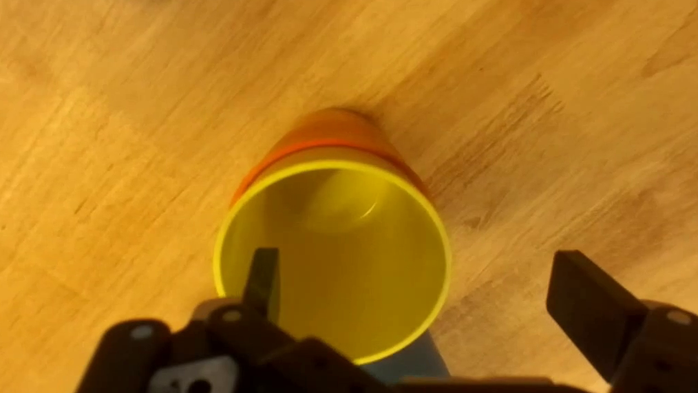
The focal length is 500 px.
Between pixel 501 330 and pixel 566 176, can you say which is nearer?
pixel 566 176

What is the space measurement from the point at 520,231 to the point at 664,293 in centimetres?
9.4

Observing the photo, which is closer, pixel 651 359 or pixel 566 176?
pixel 651 359

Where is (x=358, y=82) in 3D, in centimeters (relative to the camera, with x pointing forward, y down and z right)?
(24.4, -5.5, 0.4)

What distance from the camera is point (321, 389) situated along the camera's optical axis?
8.4 centimetres

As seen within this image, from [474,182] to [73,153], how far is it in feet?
0.69

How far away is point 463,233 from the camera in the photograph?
0.912 ft

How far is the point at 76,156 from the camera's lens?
0.26 m

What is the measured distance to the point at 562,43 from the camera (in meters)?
0.24

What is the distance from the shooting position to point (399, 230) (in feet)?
0.74

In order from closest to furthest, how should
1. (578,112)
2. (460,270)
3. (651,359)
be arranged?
1. (651,359)
2. (578,112)
3. (460,270)

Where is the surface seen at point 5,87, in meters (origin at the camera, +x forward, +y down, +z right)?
(0.241, -0.054, -0.170)

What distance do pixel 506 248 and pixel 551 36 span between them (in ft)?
0.36

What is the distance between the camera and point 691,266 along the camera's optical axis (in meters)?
0.29

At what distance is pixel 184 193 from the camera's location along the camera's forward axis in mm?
266

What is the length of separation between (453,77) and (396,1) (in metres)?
0.04

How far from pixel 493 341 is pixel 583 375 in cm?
6.3

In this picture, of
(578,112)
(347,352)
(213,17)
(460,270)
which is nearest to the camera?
(347,352)

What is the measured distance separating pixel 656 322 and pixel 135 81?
0.749 feet

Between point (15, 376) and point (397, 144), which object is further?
point (15, 376)

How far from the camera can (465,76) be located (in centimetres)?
24.4

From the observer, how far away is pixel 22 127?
0.25 meters

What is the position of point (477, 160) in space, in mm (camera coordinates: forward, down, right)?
(261, -18, 65)
